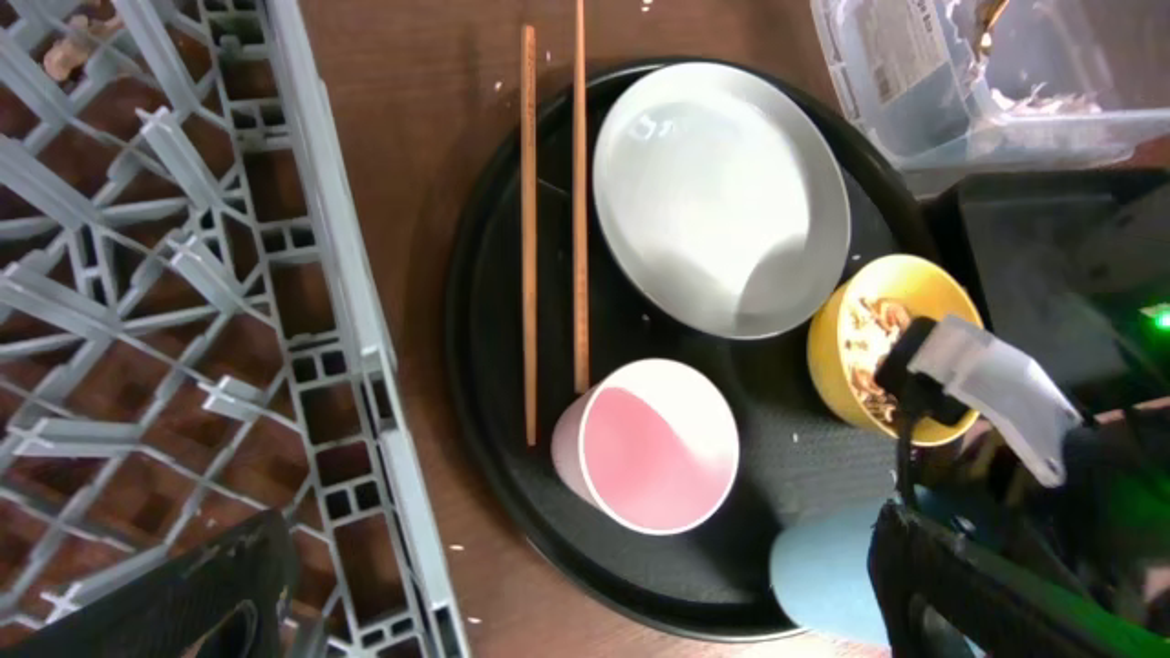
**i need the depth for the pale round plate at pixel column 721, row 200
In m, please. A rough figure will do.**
About 0.40 meters from the camera.

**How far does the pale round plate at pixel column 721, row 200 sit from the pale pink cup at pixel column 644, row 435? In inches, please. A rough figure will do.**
7 inches or so.

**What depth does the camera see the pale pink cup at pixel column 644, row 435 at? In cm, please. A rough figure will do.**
Approximately 32 centimeters.

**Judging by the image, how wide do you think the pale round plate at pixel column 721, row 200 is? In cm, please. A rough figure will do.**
Best guess: 19 centimeters.

